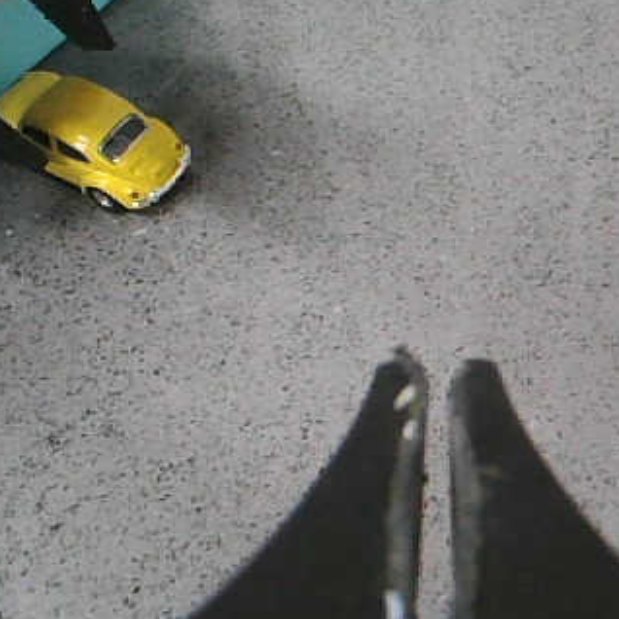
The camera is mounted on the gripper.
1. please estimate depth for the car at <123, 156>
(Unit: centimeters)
It's about 44.0 cm away.
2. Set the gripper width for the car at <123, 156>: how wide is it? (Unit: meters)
About 0.047 m.
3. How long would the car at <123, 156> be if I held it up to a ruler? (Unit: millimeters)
95 mm, roughly.
